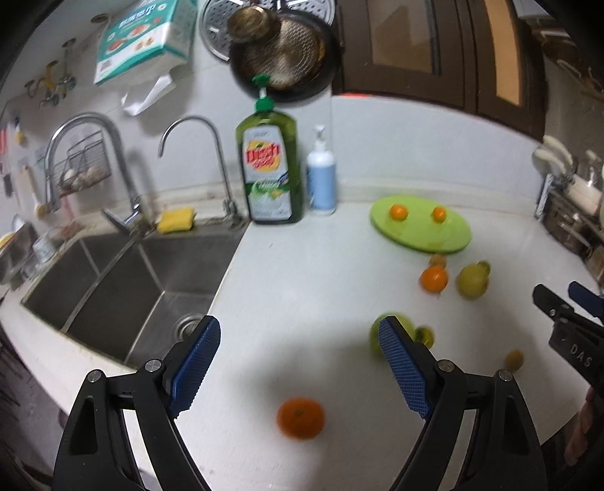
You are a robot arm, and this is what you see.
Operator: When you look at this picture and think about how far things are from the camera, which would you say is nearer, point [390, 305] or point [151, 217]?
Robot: It looks like point [390, 305] is nearer.
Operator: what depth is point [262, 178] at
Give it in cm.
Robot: Roughly 39.8 cm.
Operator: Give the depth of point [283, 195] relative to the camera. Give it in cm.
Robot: I'd say 42.0 cm.
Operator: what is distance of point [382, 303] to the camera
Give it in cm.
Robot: 28.8 cm, roughly.
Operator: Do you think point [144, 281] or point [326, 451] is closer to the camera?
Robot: Point [326, 451], it seems.
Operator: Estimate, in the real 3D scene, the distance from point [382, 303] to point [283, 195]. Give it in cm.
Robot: Roughly 26.1 cm in a straight line.
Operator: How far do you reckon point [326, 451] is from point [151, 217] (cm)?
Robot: Straight line: 68.7 cm.
